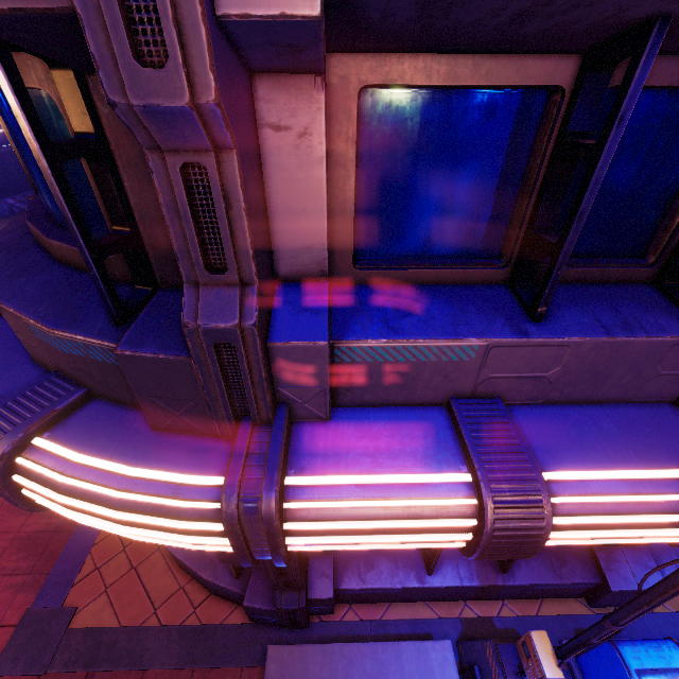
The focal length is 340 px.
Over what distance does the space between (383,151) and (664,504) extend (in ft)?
9.56

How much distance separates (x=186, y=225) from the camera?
166 cm

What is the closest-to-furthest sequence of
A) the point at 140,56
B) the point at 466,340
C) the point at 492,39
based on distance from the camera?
the point at 140,56 → the point at 492,39 → the point at 466,340

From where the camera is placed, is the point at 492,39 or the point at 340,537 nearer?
the point at 492,39

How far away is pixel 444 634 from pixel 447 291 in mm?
5594

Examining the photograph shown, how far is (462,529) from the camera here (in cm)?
219

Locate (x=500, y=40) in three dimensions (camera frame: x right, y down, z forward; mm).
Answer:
(800, -1487, 1690)

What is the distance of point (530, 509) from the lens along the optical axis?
6.72 feet

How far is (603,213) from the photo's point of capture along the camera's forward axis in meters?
2.54

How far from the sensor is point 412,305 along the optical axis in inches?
99.4

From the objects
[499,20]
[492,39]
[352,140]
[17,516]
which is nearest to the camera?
[499,20]

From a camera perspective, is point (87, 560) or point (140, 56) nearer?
point (140, 56)

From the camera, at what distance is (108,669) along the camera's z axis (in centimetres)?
488

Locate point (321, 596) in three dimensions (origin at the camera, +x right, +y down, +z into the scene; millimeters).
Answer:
(-257, 3771, 4977)

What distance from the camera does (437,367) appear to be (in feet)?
8.12

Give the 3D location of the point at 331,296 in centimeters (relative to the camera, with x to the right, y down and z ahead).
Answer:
(-6, -33, 257)

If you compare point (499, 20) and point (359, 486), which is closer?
point (499, 20)

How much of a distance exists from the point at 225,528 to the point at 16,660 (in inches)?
243

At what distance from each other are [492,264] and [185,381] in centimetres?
239

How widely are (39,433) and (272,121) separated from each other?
2.70 metres

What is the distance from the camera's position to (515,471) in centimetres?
216

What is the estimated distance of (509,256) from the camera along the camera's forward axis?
2611 mm

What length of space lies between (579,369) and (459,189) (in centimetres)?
159
